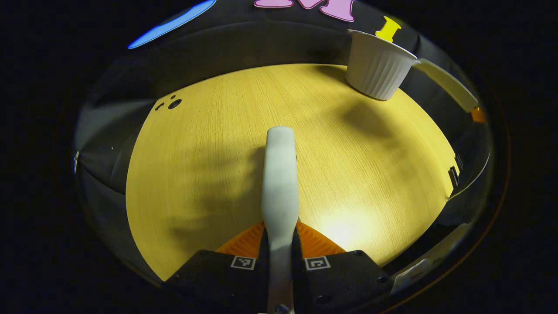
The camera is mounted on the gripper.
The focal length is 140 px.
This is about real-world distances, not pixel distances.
The distance separating the spot at (229, 100) and the spot at (367, 107) is roughly 341 millimeters.
From the camera's viewpoint, the farther of the spot at (252, 179) and the spot at (367, 107) is the spot at (367, 107).
The distance from the camera to the spot at (229, 100) is 281 millimeters.
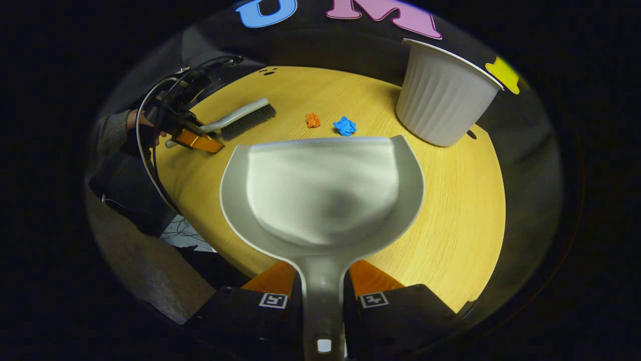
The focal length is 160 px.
The distance separating the spot at (417, 82) and the spot at (377, 227) is roughly 294 millimeters.
From the camera's viewpoint, the farther of the spot at (300, 74) and the spot at (247, 245) is the spot at (300, 74).
The distance from the camera to the spot at (335, 241) is 152 millimeters.
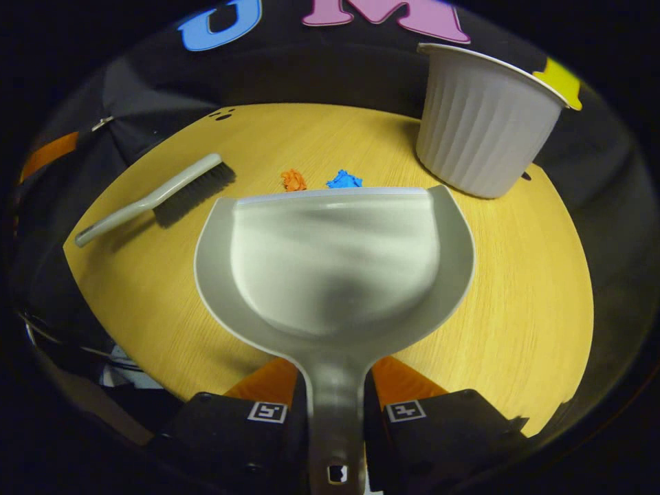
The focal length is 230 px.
The distance separating the spot at (431, 375) and the spot at (324, 265) is roughly 159 millimeters.
From the camera's viewpoint, the farther of the spot at (431, 375) and the spot at (456, 196) is the spot at (456, 196).
The distance from the camera to the spot at (324, 265) is 173 millimeters.
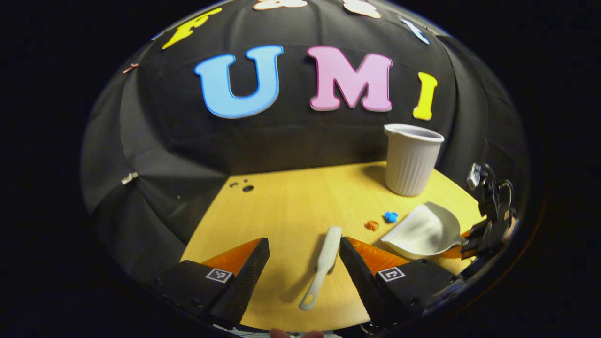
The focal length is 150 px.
The distance separating the spot at (291, 202) and the spot at (258, 120) is roughly 350 millimeters.
From the camera's viewpoint, the farther of the spot at (195, 208) and the spot at (261, 210) is the spot at (195, 208).
The distance from the camera to the spot at (322, 91) is 448 millimeters.
